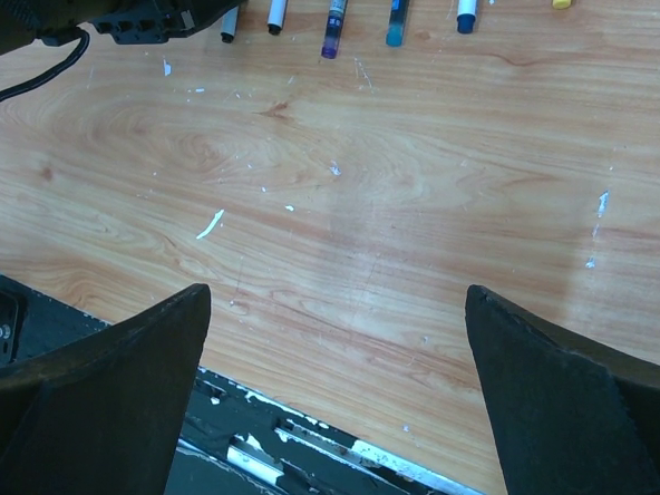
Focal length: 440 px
Would you say the black rail seen at (321, 454) is less than 30 centimetres from the gripper's fingertips? Answer: yes
